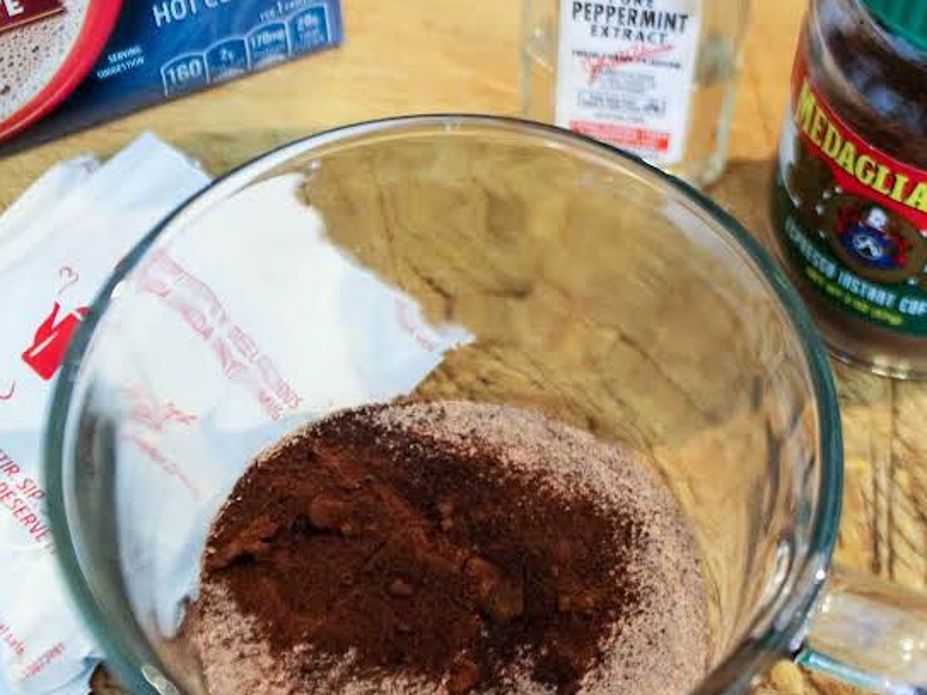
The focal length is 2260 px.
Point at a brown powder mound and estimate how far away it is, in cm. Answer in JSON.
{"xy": [420, 559], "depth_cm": 32.3}
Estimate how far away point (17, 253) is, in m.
0.371
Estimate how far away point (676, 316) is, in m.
0.345
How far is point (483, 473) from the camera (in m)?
0.340
